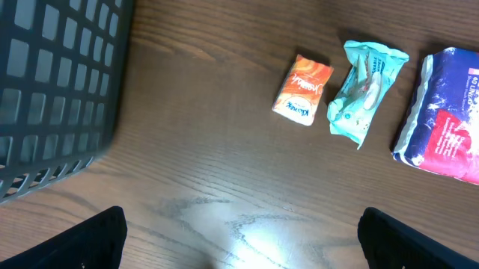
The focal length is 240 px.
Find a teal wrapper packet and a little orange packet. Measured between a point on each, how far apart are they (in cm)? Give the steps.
Teal wrapper packet: at (376, 60), depth ≈ 27.1 cm
Little orange packet: at (296, 103), depth ≈ 28.6 cm
Difference in the image plane ≈ 9.8 cm
Depth difference = 28.6 - 27.1 = 1.5 cm
Distance = sqrt(difference in the image plane^2 + depth difference^2) = sqrt(9.8^2 + 1.5^2) = 9.9 cm
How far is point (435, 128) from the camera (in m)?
0.250
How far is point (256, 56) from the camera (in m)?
0.324
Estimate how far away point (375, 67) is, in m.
0.269
